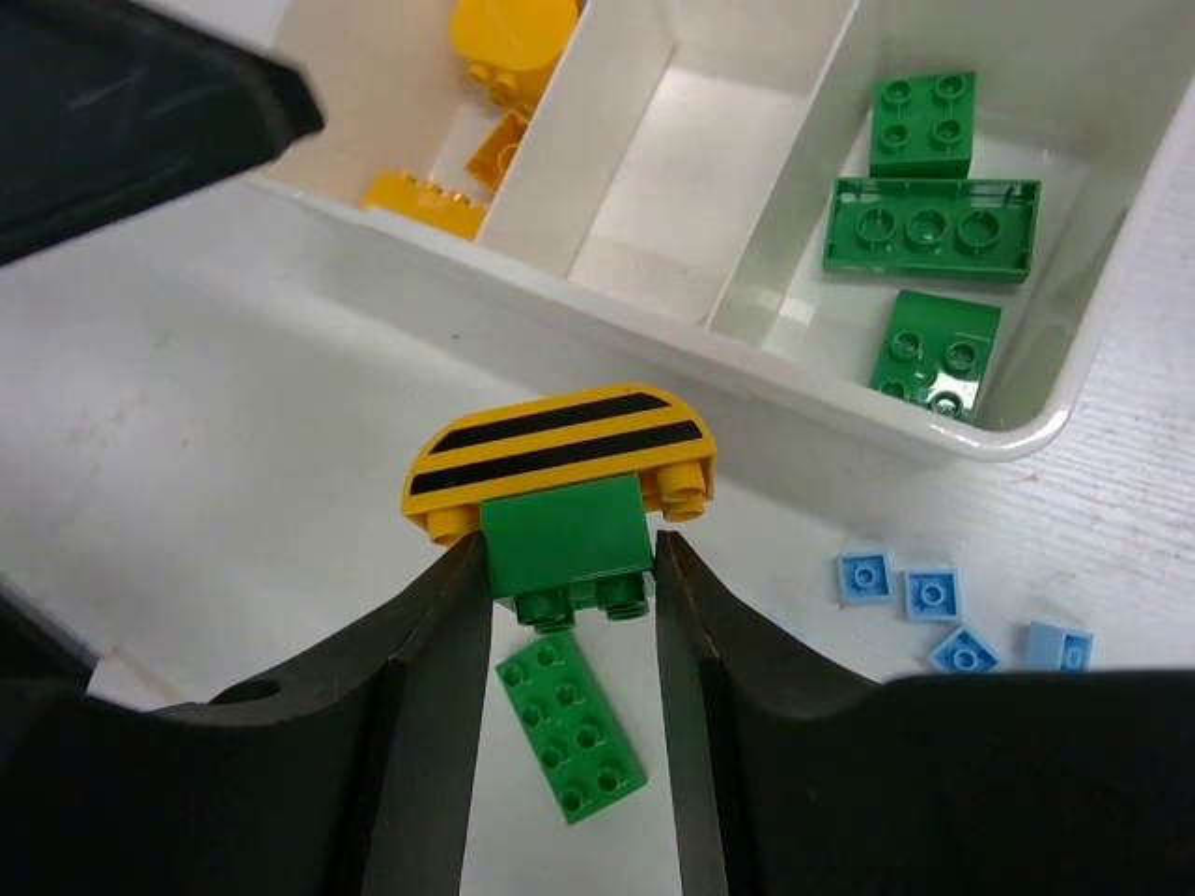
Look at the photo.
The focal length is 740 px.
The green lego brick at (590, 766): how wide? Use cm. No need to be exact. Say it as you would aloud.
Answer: Three centimetres.
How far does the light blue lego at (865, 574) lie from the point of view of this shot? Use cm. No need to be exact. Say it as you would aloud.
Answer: Twenty-four centimetres.
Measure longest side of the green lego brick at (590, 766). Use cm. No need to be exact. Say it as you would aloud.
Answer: Six centimetres.
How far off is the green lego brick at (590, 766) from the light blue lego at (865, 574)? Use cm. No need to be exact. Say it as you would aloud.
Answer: Twelve centimetres.
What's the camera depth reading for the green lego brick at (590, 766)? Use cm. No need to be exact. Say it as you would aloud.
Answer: Twenty-six centimetres.
